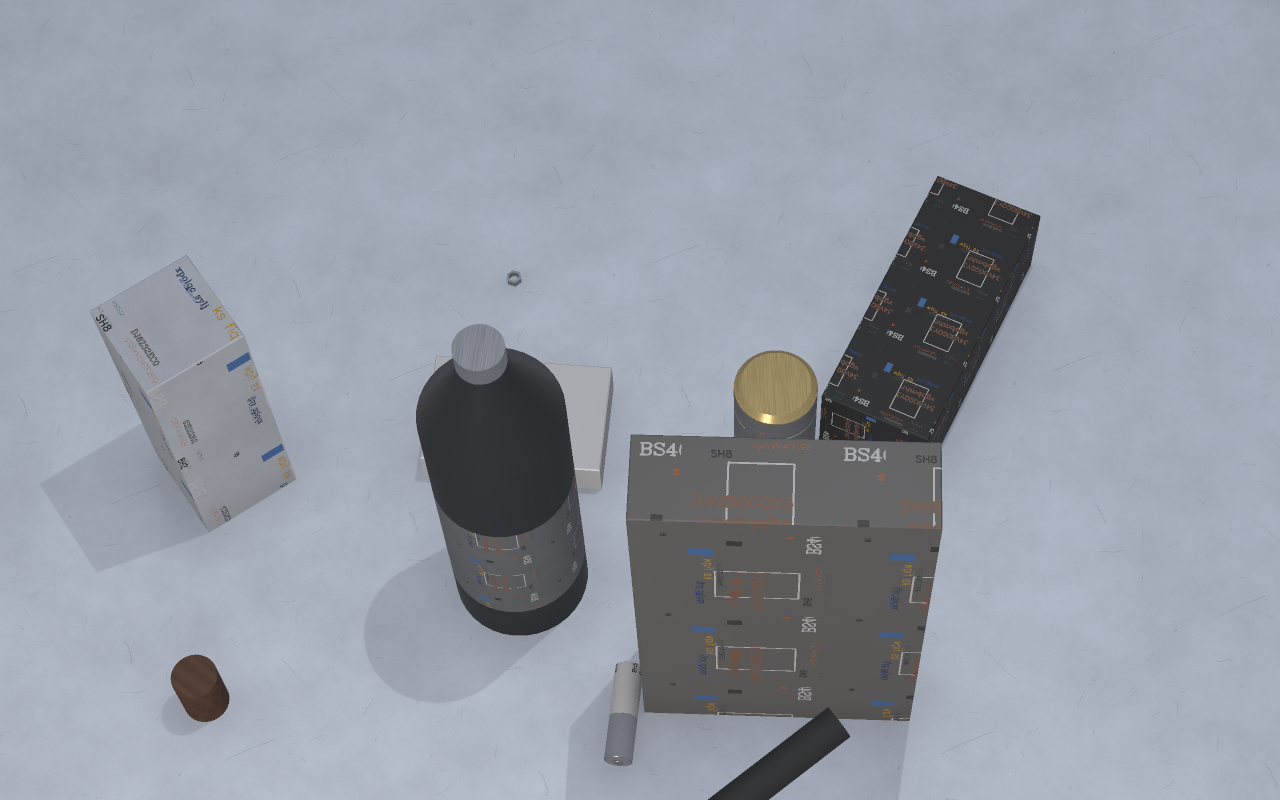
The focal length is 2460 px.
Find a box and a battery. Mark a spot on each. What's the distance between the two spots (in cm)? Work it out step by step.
Box: at (931, 319), depth ≈ 164.3 cm
Battery: at (623, 714), depth ≈ 157.2 cm
Gap in the image plane ≈ 32.7 cm
Depth gap = 164.3 - 157.2 = 7.1 cm
Total distance = √(gap in the image plane² + depth gap²) = √(32.7² + 7.1²) = 33.5 cm
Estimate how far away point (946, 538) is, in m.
1.641
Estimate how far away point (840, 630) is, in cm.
145.4
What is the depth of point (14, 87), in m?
1.842
